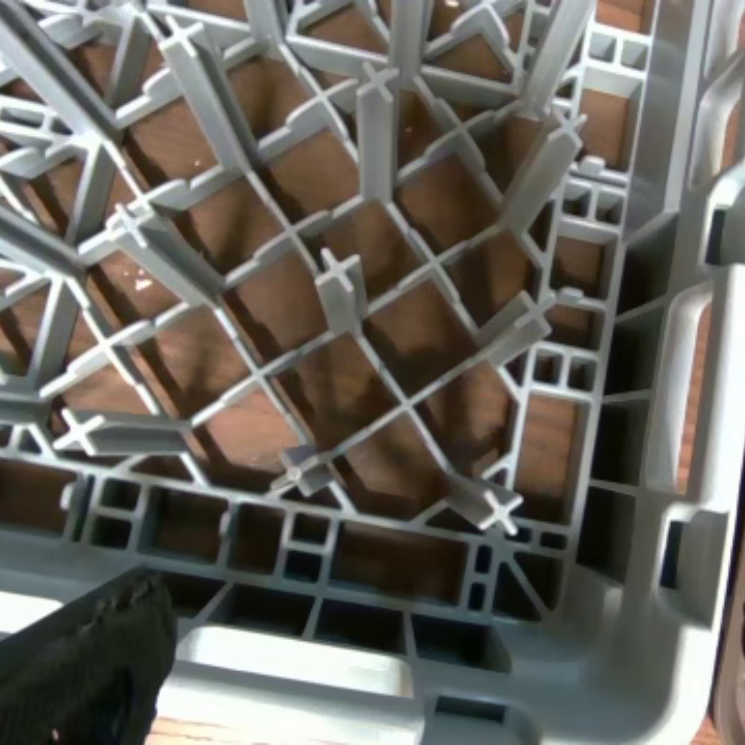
how far should the hand go to the side and up or down to be in front of the grey dish rack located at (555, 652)
Answer in meters. right 0.034 metres and down 0.106 metres
Give the along-axis distance from the fingertip plane to the grey dish rack. Answer in meters. 0.085 metres
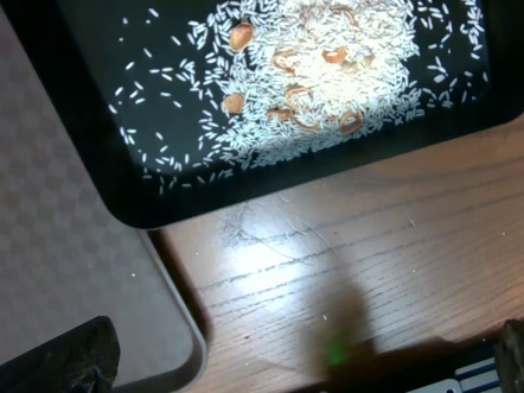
how far should the hand go to the side and up or down to be in front of the black tray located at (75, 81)
Answer in meters. left 0.142 metres and up 0.047 metres
Give the along-axis distance from the fingertip plane to the black tray. Answer in meters. 0.176 metres
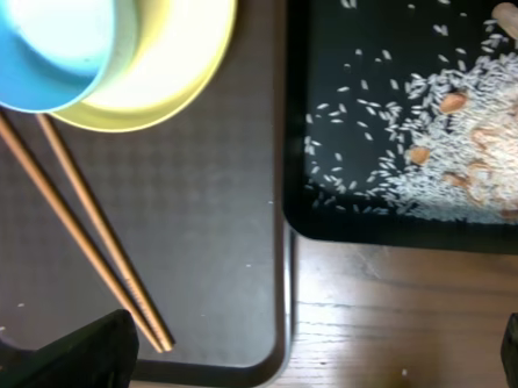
how far should the hand go to the side and up or down to be in front of the light-blue bowl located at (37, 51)
Answer in meters. left 0.201 metres and up 0.062 metres
Give the along-axis distance from the fingertip plane to the pale-yellow plate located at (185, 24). Answer in meters. 0.212 metres
